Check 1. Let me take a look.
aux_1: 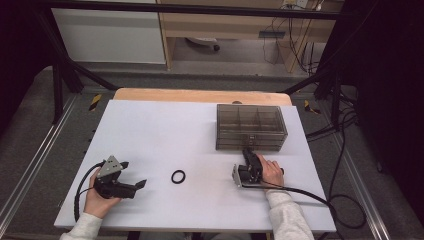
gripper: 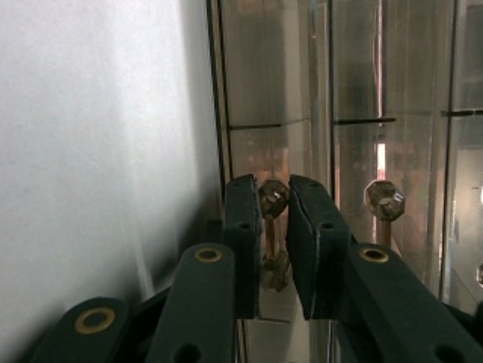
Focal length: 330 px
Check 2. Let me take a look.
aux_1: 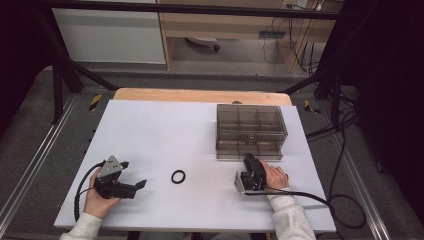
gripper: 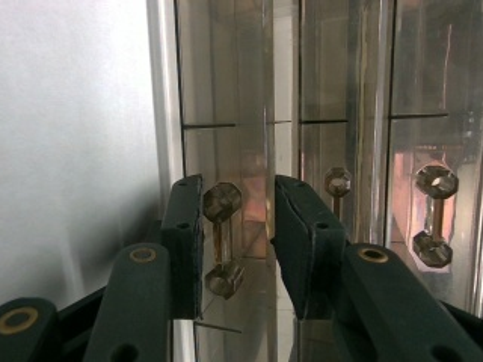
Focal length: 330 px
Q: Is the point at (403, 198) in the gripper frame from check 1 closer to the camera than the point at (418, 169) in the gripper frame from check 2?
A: Yes.
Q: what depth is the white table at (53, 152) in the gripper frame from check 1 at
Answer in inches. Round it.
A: 2 in.
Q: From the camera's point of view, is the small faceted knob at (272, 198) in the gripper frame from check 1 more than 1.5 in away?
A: Yes.
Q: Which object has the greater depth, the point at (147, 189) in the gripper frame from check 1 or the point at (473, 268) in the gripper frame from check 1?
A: The point at (473, 268) in the gripper frame from check 1.
